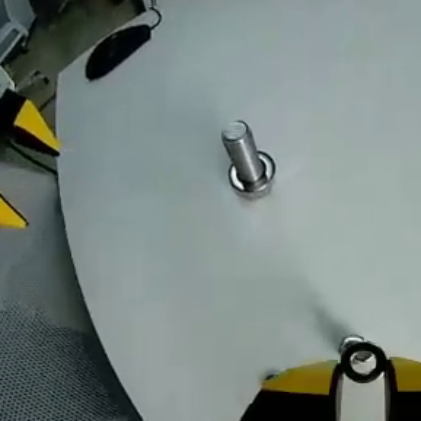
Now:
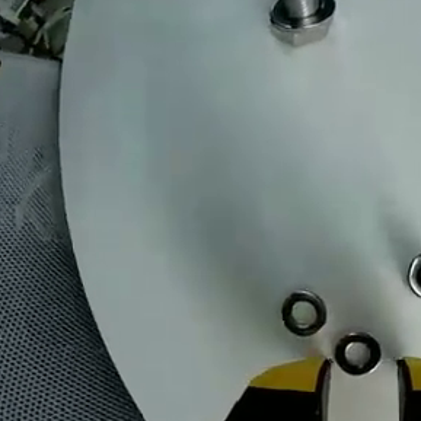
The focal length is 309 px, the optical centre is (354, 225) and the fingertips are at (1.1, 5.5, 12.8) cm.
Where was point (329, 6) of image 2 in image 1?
[272, 166]
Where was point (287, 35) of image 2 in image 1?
[243, 193]
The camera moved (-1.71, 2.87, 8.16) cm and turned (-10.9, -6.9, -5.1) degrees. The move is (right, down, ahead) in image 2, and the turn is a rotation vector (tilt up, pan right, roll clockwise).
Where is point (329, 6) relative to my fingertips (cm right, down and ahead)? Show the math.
Same point in image 1: (272, 166)
Lens distortion: too large to triangulate
Depth ≈ 13.6 cm
Right of the camera ≈ -1.3 cm
Down from the camera ≈ -11.9 cm
From the fingertips = (right, down, depth) − fingertips = (-1.3, -11.9, 13.6) − (1.1, 5.5, 12.8) = (-2.4, -17.4, 0.8) cm
Is that point where the fingertips would close? no
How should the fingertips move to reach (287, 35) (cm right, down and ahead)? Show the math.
Same point in image 1: (243, 193)
Lens distortion: too large to triangulate
Depth ≈ 14.3 cm
Right of the camera ≈ -3.6 cm
Down from the camera ≈ -10.4 cm
From the fingertips = (right, down, depth) − fingertips = (-3.6, -10.4, 14.3) − (1.1, 5.5, 12.8) = (-4.7, -15.9, 1.5) cm
Is that point where the fingertips would close? no
